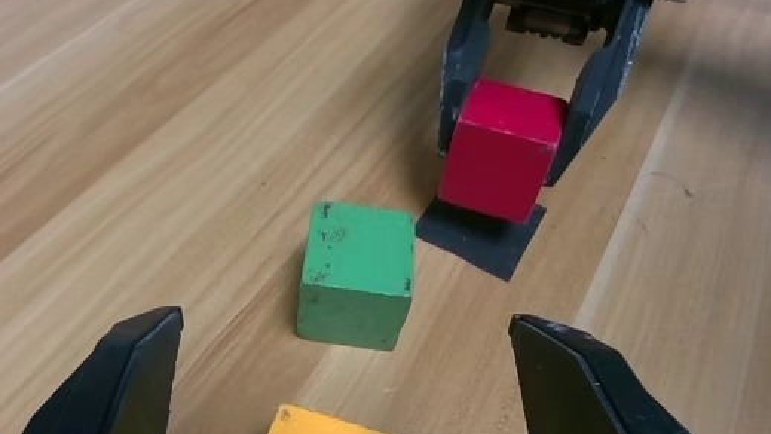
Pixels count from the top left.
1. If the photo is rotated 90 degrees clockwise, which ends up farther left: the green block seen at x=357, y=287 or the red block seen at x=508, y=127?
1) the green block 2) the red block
1
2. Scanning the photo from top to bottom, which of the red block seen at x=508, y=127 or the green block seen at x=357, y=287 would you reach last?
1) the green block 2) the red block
1
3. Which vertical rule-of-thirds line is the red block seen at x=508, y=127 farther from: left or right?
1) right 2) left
2
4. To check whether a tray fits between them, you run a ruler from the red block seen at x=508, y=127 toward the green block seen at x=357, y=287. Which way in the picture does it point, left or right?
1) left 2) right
1
